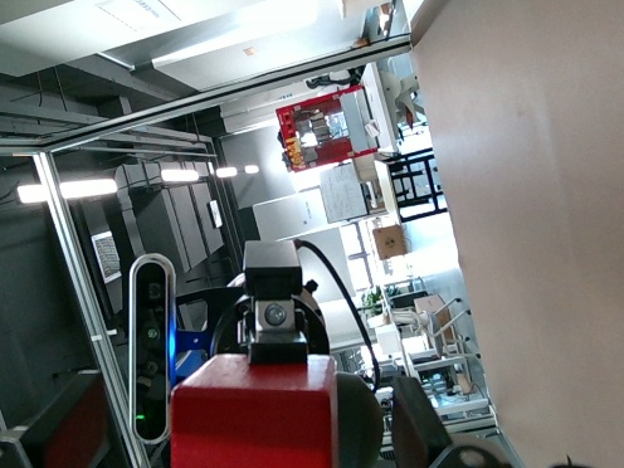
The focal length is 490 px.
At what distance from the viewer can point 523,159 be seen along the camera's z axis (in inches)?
30.75

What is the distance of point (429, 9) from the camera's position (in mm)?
1096

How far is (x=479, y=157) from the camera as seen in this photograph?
102.2 centimetres

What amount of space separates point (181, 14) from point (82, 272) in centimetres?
227.3

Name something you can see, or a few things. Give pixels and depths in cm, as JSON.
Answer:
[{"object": "red block", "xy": [253, 435], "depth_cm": 15.0}, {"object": "table", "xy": [559, 157], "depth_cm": 65.9}]

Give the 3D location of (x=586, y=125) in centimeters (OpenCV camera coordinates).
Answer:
(31.3, -12.5, 56.4)

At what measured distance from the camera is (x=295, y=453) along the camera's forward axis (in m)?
0.149

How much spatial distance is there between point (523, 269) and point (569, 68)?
1.466 feet

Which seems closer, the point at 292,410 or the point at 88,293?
the point at 292,410

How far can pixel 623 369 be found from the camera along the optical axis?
25.11 inches

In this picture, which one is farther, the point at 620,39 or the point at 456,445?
the point at 620,39

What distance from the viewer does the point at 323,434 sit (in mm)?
149

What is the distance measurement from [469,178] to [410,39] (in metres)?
0.465

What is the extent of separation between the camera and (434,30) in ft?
3.661

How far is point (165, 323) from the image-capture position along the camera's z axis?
12.69 inches

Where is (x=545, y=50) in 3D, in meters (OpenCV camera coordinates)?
(0.294, -0.231, 0.615)

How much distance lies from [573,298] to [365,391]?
1.891 ft

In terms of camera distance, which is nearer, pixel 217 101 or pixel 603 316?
pixel 603 316
